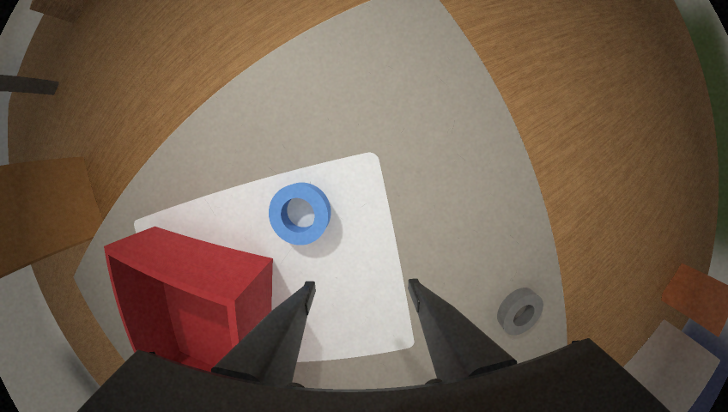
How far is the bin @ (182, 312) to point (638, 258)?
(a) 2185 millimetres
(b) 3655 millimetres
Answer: a
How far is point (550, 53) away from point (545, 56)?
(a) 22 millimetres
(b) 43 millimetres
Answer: b
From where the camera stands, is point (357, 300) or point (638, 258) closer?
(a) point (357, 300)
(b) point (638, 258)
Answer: a
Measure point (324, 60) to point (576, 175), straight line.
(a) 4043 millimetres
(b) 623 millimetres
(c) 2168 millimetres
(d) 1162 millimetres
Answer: d
